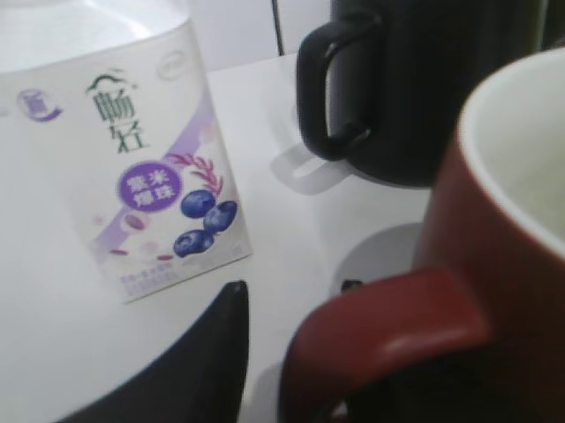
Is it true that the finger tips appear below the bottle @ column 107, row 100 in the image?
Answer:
Yes.
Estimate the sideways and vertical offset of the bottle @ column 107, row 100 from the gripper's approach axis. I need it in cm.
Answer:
It's 5.0 centimeters to the left and 5.8 centimeters up.
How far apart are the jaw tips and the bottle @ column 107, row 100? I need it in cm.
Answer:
Estimated at 7.9 centimeters.
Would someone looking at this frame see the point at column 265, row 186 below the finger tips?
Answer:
No.
